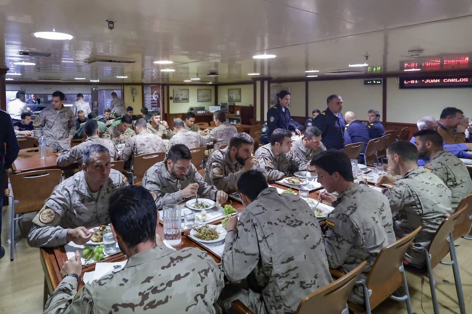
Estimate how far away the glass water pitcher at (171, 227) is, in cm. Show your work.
Opposite edges: (171, 204), (172, 245)
Actual size ≈ 26.3 cm
Size in pixels = √((172 − 171)² + (245 − 204)²) = 41 px
Focal length ≈ 310 px
Distance from the camera = focal length × actual size ÷ size in pixels = 310 × 26.3 ÷ 41 = 198.9 cm
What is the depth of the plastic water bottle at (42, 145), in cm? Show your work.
Opposite edges: (42, 135), (42, 159)
Actual size ≈ 35.2 cm
Size in pixels = 159 − 135 = 24 px
Distance from the camera = focal length × actual size ÷ size in pixels = 310 × 35.2 ÷ 24 = 454.7 cm
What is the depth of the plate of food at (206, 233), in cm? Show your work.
Opposite edges: (189, 233), (226, 233)
Actual size ≈ 24.3 cm
Size in pixels = 226 − 189 = 37 px
Distance from the camera = focal length × actual size ÷ size in pixels = 310 × 24.3 ÷ 37 = 203.6 cm
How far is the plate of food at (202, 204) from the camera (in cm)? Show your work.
Opposite edges: (185, 206), (215, 202)
Actual size ≈ 24.9 cm
Size in pixels = √((215 − 185)² + (206 − 202)²) = 30 px
Distance from the camera = focal length × actual size ÷ size in pixels = 310 × 24.9 ÷ 30 = 257.3 cm
